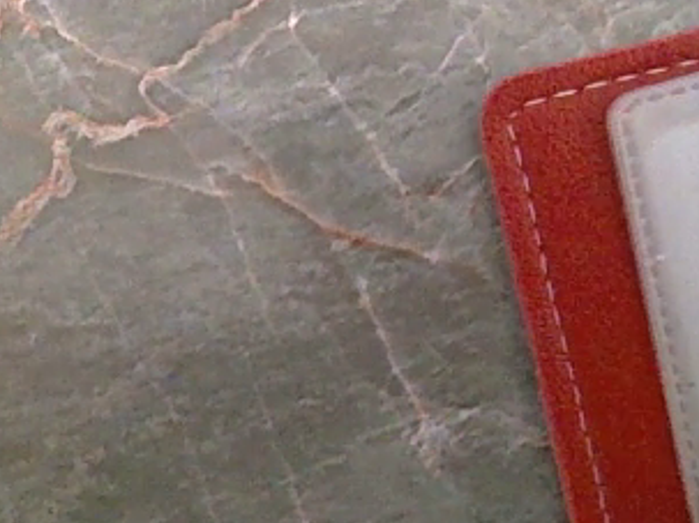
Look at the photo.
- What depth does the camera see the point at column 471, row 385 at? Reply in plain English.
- About 10.4 cm.
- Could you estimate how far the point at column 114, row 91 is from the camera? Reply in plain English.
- Somewhere near 10.1 cm.
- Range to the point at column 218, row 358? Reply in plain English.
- Roughly 10.4 cm from the viewpoint.
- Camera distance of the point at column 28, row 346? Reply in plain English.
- The camera is 10.5 cm from the point at column 28, row 346.
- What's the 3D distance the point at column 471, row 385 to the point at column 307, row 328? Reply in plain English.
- My estimate is 1.9 cm.
